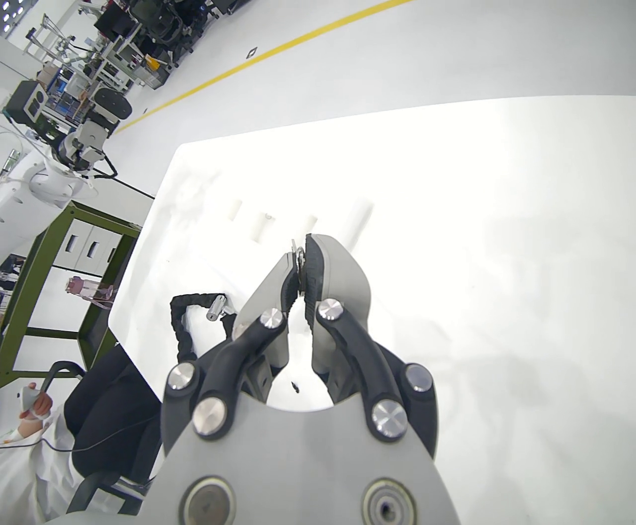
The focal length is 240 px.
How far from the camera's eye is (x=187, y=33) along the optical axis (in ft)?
9.812

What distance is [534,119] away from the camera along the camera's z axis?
0.236 m

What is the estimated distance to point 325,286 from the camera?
0.328 ft

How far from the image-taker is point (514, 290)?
0.213m

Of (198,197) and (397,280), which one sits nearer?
(397,280)

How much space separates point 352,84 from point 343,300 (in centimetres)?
149.8

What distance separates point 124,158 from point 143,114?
0.750 meters

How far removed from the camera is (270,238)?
38.2 cm

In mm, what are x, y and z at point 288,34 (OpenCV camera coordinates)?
(-160, -1738, 1782)

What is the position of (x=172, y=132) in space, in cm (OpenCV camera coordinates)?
(-144.5, -128.9, 245.5)

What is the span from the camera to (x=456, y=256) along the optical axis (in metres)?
0.248

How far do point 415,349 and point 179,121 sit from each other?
3.032 meters

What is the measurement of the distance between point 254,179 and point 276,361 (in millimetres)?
399

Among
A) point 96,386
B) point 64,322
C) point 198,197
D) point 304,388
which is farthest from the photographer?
point 64,322

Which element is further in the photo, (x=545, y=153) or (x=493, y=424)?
(x=545, y=153)

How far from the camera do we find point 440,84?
96.0 cm

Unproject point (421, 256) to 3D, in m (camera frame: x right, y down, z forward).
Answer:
(0.128, 0.003, 0.268)

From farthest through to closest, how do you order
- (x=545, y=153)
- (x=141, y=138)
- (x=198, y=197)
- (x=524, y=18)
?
(x=141, y=138)
(x=524, y=18)
(x=198, y=197)
(x=545, y=153)

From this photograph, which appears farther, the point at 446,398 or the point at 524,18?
the point at 524,18

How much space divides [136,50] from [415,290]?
183.40 inches

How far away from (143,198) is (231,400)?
2397 millimetres

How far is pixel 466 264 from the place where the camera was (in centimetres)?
24.1

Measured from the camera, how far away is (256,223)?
40.3 centimetres
